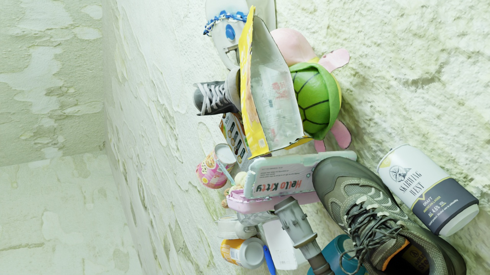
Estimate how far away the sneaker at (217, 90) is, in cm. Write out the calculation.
Edge pixels: (234, 68), (233, 112)
Real size across the line of sight ≈ 9.6 cm
Size in pixels = sqrt((234 - 233)^2 + (112 - 68)^2) = 44 px
Focal length ≈ 350 px
Depth = focal length * real size / size in pixels = 350 * 9.6 / 44 = 76.4 cm
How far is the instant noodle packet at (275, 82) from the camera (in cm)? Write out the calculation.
Edge pixels: (250, 7), (296, 145)
Real size across the line of sight ≈ 24.2 cm
Size in pixels = sqrt((296 - 250)^2 + (145 - 7)^2) = 145 px
Depth = focal length * real size / size in pixels = 350 * 24.2 / 145 = 58.4 cm
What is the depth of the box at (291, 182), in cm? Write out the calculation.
Edge pixels: (227, 205), (356, 154)
Real size across the line of sight ≈ 22.8 cm
Size in pixels = sqrt((356 - 227)^2 + (205 - 154)^2) = 139 px
Depth = focal length * real size / size in pixels = 350 * 22.8 / 139 = 57.4 cm
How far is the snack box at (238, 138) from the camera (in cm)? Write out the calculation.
Edge pixels: (227, 112), (245, 171)
Real size across the line of sight ≈ 15.5 cm
Size in pixels = sqrt((245 - 227)^2 + (171 - 112)^2) = 62 px
Depth = focal length * real size / size in pixels = 350 * 15.5 / 62 = 87.5 cm
